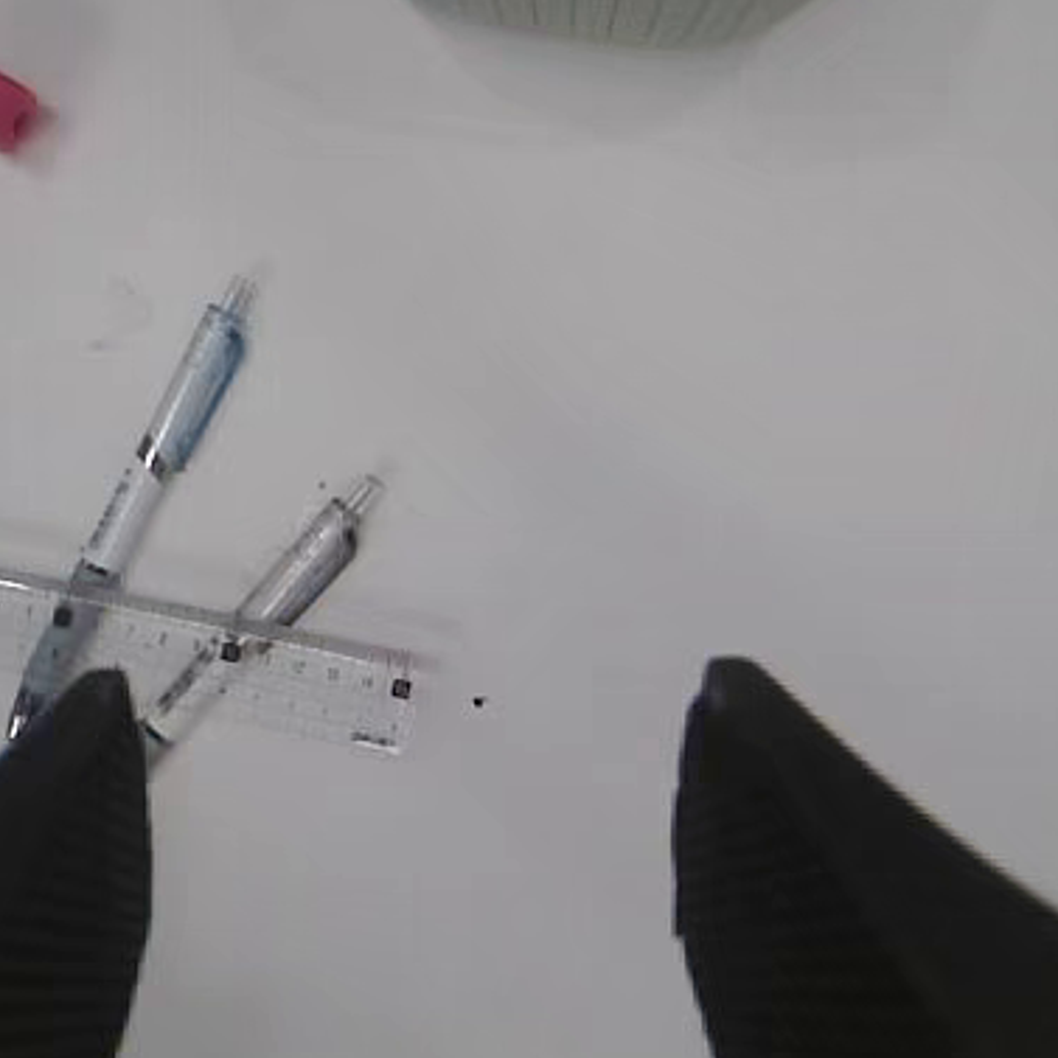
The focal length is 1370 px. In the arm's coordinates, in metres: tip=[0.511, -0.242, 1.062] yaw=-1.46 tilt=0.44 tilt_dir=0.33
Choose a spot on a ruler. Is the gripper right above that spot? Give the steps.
Ruler: at (329, 688)
Going straight down, the gripper lands at: (487, 508)
Error right in the image ≈ -0.045 m
Error up in the image ≈ -0.050 m
Image right, in the arm's axes = (cos(yaw), sin(yaw)) = (cos(-1.46), sin(-1.46)) = (0.111, -0.994)
Image up, in the arm's axes = (-sin(yaw), cos(yaw)) = (0.994, 0.111)
Move = error right * image right + error up * image up = -0.045 * (0.111, -0.994) + (-0.050) * (0.994, 0.111) = (-0.055, 0.039) m
New position = tip + move = (0.511, -0.242) + (-0.055, 0.039) = (0.456, -0.203) m
Distance to move = sqrt((-0.055)^2 + 0.039^2) = 0.067 m
Lined up (within 0.02 m)? 0.067 >= 0.02, so no
